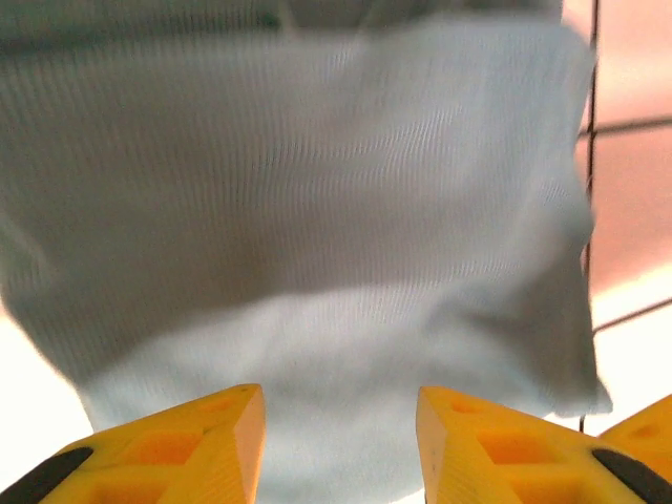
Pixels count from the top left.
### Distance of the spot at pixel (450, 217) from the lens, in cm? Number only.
16.4

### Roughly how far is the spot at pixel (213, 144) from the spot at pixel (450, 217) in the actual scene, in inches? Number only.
3.7

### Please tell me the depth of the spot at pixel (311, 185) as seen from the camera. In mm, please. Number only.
140

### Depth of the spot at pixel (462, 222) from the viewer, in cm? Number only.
16.7

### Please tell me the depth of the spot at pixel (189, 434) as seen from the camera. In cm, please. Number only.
7.1

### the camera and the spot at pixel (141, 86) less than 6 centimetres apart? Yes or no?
no

